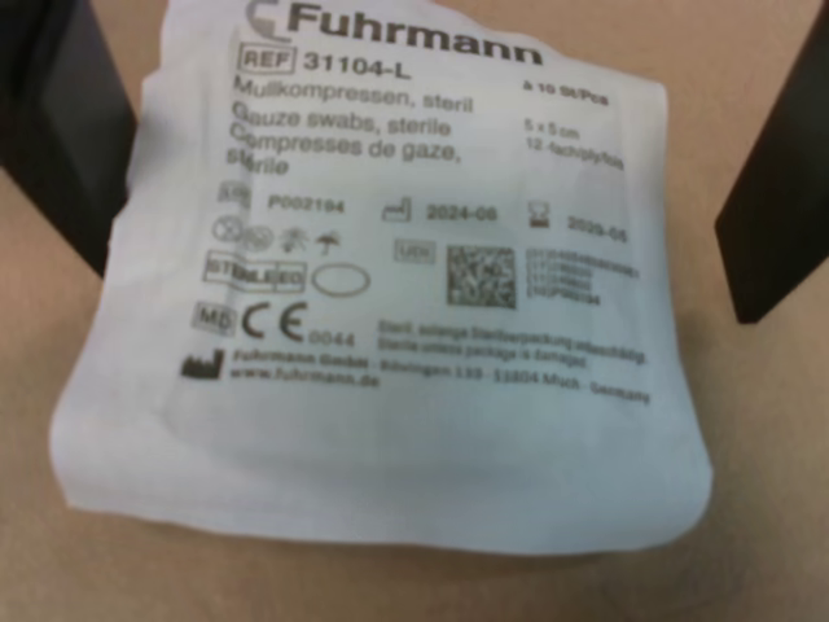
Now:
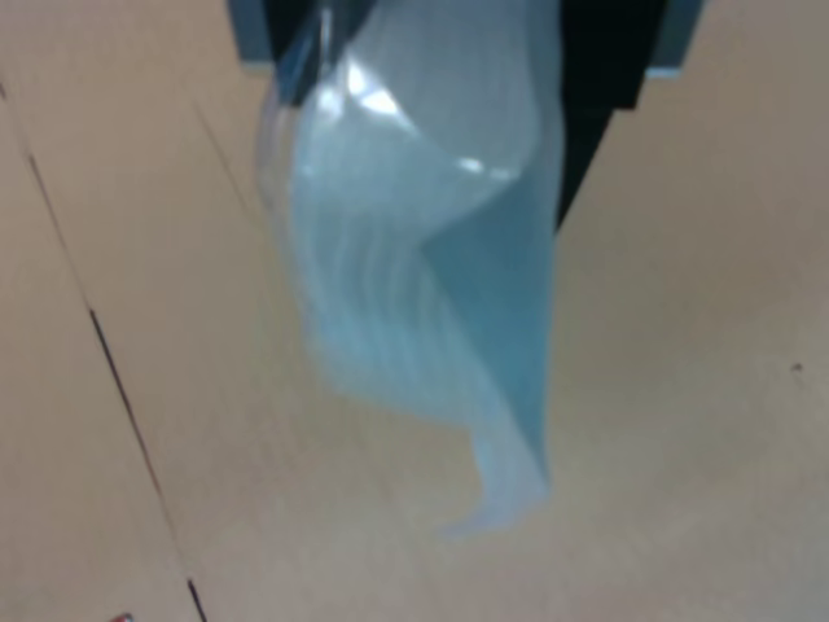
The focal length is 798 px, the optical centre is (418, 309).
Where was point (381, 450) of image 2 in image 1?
out of view
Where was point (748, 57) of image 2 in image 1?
out of view
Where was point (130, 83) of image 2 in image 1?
out of view
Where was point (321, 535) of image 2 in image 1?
out of view
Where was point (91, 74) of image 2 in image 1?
out of view
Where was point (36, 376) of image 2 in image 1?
out of view
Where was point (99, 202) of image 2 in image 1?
out of view
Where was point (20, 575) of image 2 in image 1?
out of view
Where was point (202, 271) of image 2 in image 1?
out of view
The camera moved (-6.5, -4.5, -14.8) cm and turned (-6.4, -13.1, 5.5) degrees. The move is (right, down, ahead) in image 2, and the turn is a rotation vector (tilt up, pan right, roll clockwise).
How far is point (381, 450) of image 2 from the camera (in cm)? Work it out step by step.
Match in image 1: out of view, so can't triangulate
Depth by eye ≈ 28.1 cm
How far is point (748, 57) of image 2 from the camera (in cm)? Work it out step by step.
Match in image 1: out of view, so can't triangulate
Depth by eye ≈ 31.7 cm
